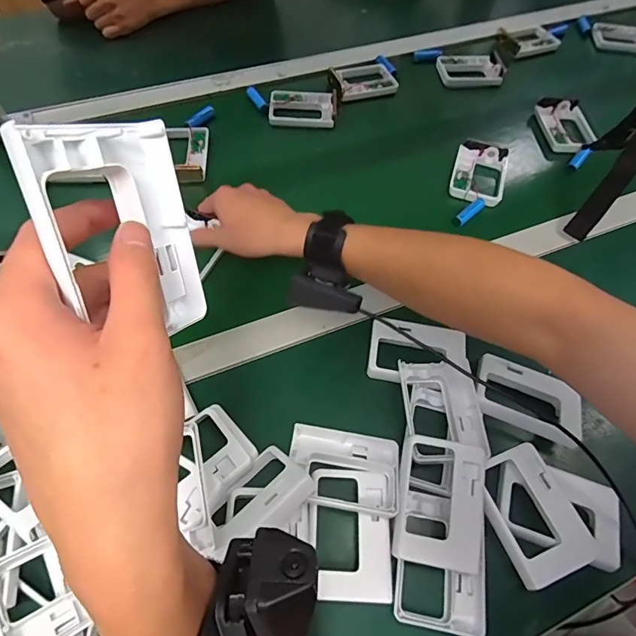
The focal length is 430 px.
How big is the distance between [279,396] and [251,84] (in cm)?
52.1

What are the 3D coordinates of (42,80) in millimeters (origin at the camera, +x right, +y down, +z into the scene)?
(-492, -424, 762)

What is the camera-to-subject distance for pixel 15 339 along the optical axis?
138mm

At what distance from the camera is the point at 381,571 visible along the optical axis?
0.33 meters

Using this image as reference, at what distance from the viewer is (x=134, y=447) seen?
0.14 meters

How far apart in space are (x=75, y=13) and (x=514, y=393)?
0.89 metres

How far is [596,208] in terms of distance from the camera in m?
0.49

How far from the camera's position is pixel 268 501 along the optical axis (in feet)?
1.06

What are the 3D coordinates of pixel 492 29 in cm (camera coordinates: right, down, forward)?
(34.9, -57.8, 86.7)

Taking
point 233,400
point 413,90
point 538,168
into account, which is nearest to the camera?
point 233,400

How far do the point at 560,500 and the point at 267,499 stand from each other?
236 millimetres

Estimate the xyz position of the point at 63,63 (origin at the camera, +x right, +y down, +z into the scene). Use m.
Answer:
(-0.454, -0.453, 0.760)

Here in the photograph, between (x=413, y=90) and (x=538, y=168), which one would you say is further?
(x=413, y=90)

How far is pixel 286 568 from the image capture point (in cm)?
17.6

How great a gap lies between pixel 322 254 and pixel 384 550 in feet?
0.81

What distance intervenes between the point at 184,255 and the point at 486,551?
1.049ft

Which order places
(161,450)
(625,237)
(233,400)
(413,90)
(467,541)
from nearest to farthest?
(161,450)
(467,541)
(233,400)
(625,237)
(413,90)

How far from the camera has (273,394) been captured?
1.341 ft

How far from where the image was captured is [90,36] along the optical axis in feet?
2.41

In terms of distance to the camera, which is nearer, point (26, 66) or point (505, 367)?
point (505, 367)

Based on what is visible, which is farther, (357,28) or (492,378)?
(357,28)

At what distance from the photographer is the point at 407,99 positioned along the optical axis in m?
0.70

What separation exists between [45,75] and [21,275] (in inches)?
32.92
